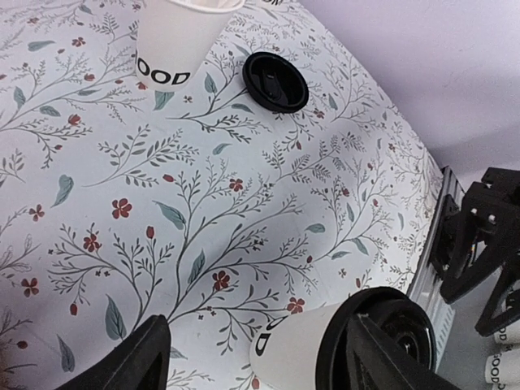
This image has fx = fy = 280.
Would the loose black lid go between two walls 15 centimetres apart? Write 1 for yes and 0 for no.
1
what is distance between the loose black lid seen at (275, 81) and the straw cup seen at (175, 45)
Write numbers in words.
sixteen centimetres
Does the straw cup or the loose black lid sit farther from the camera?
the loose black lid
